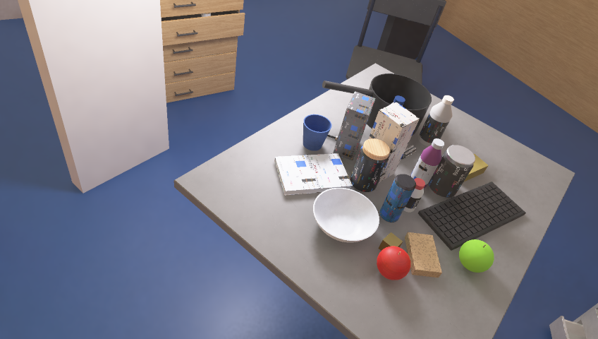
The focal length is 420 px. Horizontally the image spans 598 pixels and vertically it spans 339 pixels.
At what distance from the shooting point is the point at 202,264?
1914 mm

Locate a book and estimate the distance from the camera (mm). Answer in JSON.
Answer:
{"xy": [311, 173], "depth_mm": 1156}

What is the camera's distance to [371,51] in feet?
8.671

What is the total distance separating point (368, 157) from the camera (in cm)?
108.3

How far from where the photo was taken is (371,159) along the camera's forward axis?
1081 mm

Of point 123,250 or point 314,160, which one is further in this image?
point 123,250

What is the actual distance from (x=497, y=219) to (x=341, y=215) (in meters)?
0.436

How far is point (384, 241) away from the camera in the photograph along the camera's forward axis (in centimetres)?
100.9

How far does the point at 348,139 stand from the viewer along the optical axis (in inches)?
47.43

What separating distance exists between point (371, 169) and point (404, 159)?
9.38 inches

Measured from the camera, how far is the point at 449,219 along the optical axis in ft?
3.682

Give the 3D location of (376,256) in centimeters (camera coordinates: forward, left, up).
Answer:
(101.9, -18.8, -20.8)

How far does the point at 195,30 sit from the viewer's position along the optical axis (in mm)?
2347

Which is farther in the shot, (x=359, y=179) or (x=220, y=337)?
(x=220, y=337)

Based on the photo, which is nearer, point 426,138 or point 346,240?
point 346,240

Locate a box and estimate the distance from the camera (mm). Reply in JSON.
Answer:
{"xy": [353, 125], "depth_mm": 1168}

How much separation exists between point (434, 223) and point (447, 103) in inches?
15.06

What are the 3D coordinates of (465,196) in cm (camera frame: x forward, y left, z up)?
(119.5, -47.1, -7.7)

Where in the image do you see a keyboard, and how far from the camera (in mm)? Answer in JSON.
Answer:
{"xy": [471, 215], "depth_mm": 1147}

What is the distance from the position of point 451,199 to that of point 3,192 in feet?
6.578
